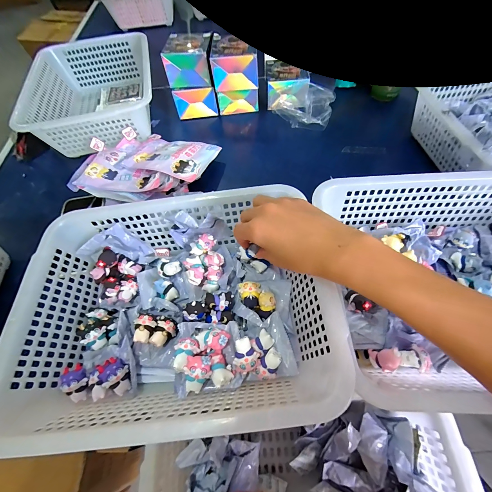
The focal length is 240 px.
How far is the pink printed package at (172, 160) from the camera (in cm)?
48.1
